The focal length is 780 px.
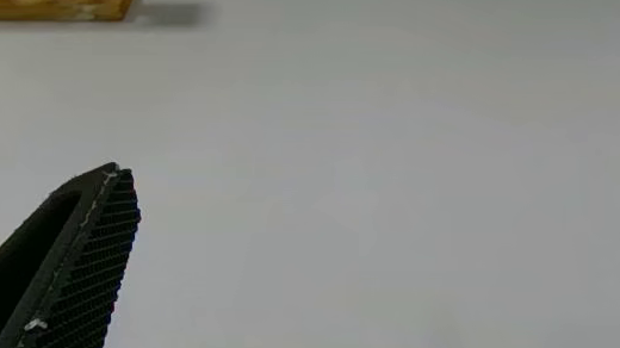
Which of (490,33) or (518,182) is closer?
(518,182)

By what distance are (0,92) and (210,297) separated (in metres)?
0.226

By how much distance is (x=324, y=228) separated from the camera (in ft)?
1.316

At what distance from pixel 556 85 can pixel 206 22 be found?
25.4cm

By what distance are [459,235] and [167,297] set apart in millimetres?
153

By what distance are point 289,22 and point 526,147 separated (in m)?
0.209

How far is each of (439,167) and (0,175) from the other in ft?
0.782

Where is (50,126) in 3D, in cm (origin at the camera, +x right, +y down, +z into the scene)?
(-14.9, -2.7, 46.3)

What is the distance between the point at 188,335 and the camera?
0.333m

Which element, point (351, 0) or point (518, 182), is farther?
point (351, 0)

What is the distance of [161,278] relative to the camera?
361 mm

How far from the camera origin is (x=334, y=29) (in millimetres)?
575

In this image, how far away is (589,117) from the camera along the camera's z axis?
1.633 feet

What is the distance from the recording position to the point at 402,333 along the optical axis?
13.57 inches

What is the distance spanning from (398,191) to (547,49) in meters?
0.207

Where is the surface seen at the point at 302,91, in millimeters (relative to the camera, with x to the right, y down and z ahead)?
(-4, -53, 509)

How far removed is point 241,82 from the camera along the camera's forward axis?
0.515 metres

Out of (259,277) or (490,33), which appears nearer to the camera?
(259,277)

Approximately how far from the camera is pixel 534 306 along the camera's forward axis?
1.193 ft

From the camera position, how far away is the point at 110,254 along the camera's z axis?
10.9 cm

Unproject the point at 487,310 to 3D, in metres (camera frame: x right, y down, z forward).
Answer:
(0.084, 0.065, 0.360)
